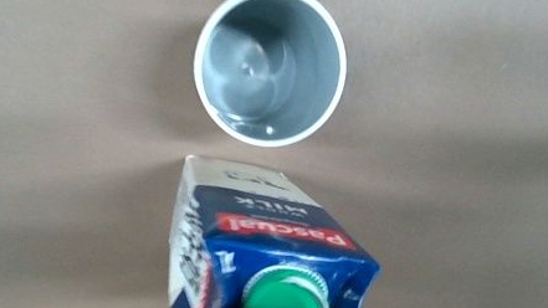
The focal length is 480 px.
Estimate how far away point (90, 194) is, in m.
0.342
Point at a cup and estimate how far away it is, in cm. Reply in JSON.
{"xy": [271, 60], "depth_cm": 34.3}
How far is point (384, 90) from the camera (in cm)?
36.1
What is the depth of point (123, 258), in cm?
35.6
